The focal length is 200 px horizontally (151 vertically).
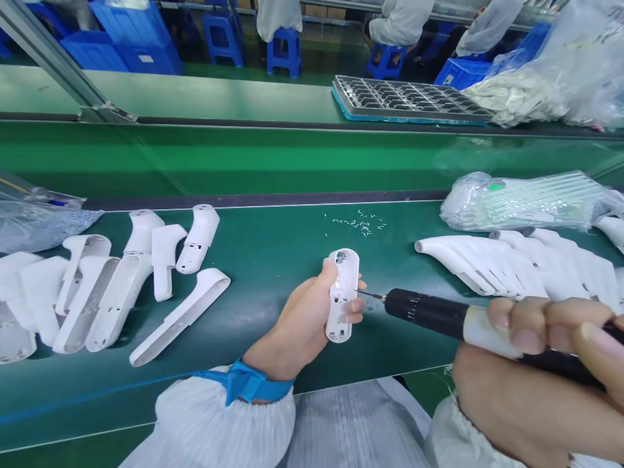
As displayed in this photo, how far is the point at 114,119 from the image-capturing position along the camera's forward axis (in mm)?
482

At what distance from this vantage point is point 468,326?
136 millimetres

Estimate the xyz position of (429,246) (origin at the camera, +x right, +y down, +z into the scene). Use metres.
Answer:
(0.197, 0.028, 0.327)

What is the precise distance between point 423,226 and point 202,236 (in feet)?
1.300

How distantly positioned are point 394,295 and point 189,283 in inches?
10.94

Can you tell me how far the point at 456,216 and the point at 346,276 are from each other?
11.04 inches

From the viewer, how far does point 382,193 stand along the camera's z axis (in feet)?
1.393

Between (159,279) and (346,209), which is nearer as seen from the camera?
(159,279)

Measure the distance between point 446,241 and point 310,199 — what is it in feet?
0.868

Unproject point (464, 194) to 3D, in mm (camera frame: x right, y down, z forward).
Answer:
(288, -98, 363)

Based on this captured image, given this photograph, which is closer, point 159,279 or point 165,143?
point 159,279

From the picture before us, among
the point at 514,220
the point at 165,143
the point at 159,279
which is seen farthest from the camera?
the point at 165,143

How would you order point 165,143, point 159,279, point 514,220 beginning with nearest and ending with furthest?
1. point 159,279
2. point 514,220
3. point 165,143

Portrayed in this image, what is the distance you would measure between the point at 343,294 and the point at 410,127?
0.738m

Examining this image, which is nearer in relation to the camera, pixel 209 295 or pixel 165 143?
pixel 209 295

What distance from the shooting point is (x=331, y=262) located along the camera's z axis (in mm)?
250

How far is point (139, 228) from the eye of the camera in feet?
1.040

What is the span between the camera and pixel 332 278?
0.233m

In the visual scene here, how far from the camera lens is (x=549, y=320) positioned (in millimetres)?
108

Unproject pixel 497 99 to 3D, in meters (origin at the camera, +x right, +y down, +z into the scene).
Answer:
(0.602, -0.576, 0.613)

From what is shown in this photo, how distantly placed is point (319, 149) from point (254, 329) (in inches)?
37.04

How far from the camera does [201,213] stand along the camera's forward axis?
0.331 metres

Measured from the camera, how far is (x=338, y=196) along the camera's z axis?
0.406 metres
